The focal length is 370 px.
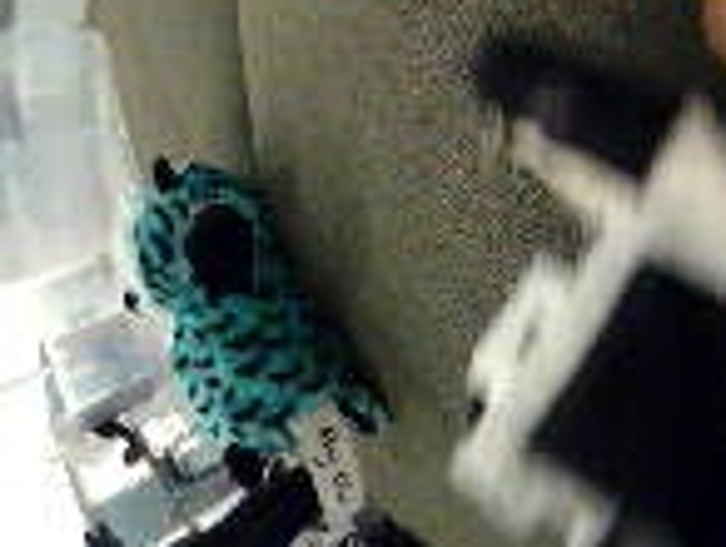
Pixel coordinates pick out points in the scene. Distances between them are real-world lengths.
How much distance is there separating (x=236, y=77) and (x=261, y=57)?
0.029 metres

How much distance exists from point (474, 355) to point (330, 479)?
0.075 m

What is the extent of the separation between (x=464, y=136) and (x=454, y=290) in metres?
0.050

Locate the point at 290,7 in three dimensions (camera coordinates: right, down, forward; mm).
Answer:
(-35, -103, 128)

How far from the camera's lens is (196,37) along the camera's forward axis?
7.84 inches

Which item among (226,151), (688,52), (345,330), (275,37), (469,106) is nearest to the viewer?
(688,52)

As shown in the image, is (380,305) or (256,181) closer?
(380,305)

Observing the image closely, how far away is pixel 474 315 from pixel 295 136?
102mm

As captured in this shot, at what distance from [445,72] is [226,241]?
9.7 centimetres

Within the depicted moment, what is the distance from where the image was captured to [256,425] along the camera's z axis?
0.135 m

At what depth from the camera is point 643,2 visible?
47 millimetres

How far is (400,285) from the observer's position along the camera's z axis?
137mm

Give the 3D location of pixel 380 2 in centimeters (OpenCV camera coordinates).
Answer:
(0.1, -8.2, 9.6)

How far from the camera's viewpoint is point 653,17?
4.7 cm

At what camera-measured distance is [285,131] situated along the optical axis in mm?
156

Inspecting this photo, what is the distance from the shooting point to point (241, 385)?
138 millimetres

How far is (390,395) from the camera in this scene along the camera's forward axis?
0.173 m

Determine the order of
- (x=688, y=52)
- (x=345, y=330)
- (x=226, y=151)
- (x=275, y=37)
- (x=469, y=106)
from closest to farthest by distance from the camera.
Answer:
(x=688, y=52), (x=469, y=106), (x=275, y=37), (x=345, y=330), (x=226, y=151)

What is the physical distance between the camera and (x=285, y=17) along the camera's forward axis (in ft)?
0.433

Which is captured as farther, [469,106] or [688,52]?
[469,106]

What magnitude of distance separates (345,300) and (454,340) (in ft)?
0.185

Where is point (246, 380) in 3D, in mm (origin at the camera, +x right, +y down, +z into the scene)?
(-43, 39, 138)

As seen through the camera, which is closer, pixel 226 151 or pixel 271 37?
pixel 271 37
